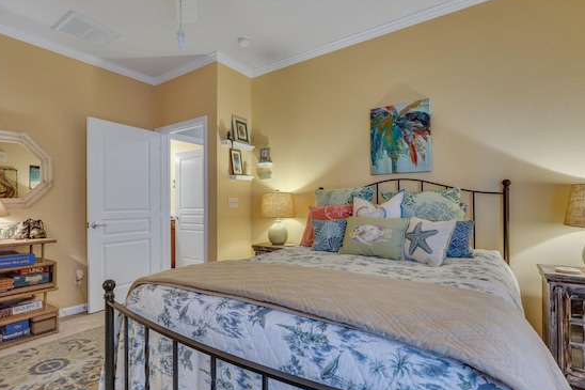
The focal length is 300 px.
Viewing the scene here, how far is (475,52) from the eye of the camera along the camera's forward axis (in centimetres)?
247

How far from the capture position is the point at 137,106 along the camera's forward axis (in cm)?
371

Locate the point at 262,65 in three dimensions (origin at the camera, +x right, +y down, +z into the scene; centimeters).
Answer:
(-37, -154, 360)

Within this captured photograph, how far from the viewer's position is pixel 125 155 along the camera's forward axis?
10.9 feet

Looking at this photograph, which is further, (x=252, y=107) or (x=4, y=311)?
(x=252, y=107)

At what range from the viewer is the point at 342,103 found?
10.1ft

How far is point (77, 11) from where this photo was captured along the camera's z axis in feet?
8.13

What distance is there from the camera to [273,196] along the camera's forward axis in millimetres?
3180

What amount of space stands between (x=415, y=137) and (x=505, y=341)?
2.15 metres

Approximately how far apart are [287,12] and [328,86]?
2.74 ft

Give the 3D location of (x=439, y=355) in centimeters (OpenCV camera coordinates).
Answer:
(36, 40, 75)

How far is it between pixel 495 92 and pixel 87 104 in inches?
154

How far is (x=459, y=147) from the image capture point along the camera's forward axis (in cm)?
251

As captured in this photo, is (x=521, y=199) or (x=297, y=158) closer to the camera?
(x=521, y=199)

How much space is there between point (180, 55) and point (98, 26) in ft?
2.62

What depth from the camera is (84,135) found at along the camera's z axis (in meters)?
3.21

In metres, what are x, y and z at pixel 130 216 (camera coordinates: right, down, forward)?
(-1.85, 0.25, 3.34)

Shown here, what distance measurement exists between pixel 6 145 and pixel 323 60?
3134mm

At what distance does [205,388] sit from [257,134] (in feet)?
9.68

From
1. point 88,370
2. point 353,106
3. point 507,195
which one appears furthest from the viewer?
point 353,106

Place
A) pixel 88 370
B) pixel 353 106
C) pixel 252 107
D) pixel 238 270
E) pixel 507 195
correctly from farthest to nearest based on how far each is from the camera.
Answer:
pixel 252 107 > pixel 353 106 > pixel 507 195 > pixel 88 370 > pixel 238 270

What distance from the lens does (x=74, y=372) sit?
192 centimetres

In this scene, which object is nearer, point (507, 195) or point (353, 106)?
point (507, 195)
